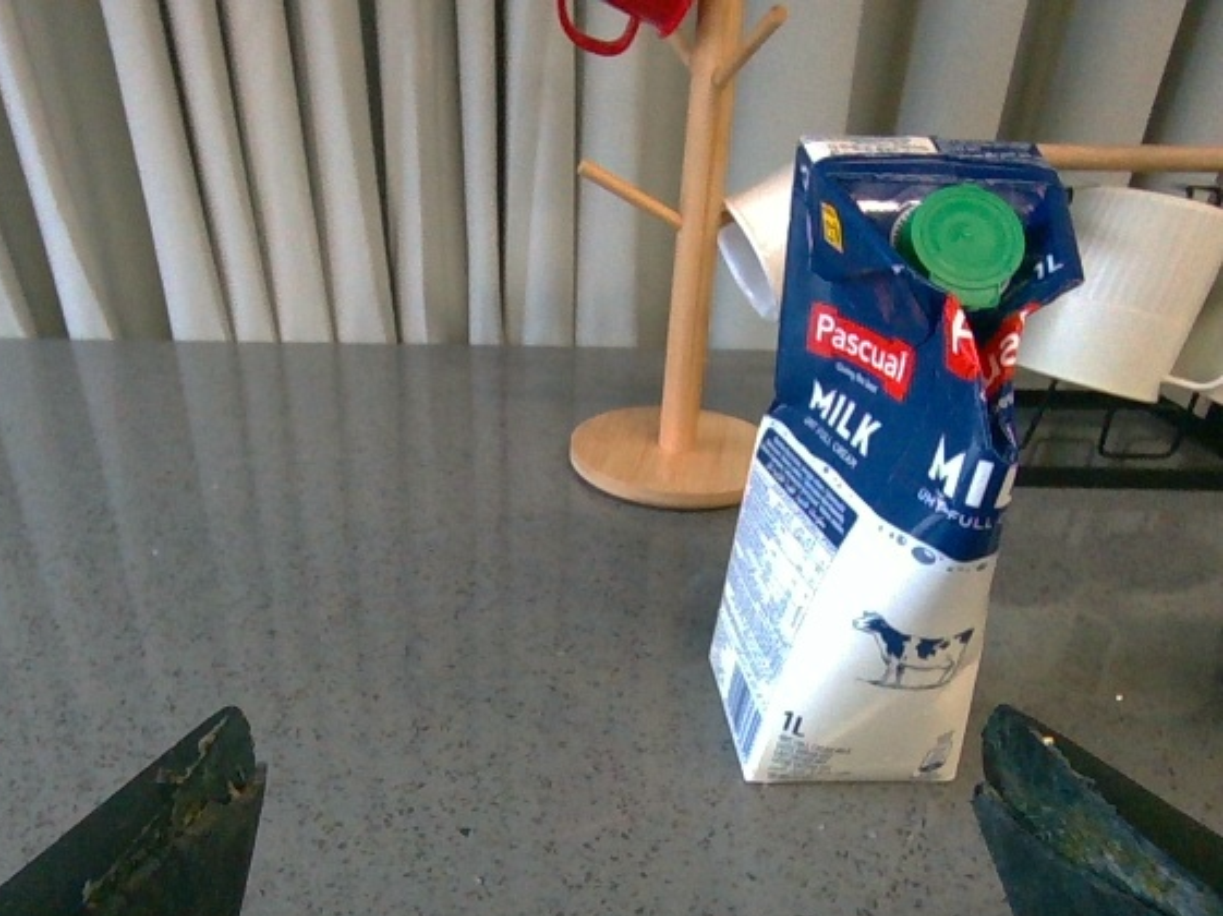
Vertical direction of the carton at 846,644 from the green screw cap at 964,238 in the frame: down
If the robot picked up the green screw cap at 964,238, it would carry it to the wooden stand at 672,456 by moving it to the left in the frame.
The answer for where the wooden stand at 672,456 is vertically in the image relative to the green screw cap at 964,238 is down.
the depth move for the wooden stand at 672,456 to reach the green screw cap at 964,238, relative to the camera, is closer
